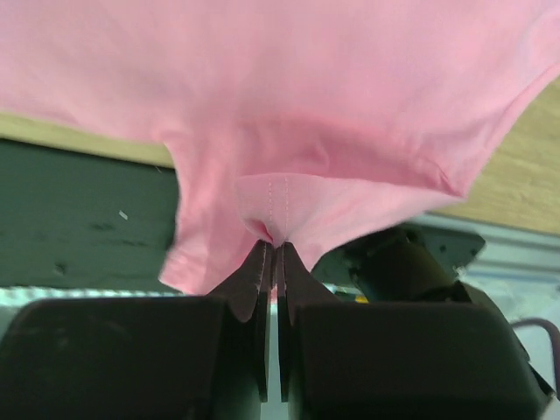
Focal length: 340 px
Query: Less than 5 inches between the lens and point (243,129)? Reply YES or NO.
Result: NO
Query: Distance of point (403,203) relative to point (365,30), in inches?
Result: 5.0
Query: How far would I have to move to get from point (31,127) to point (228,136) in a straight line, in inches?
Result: 4.0
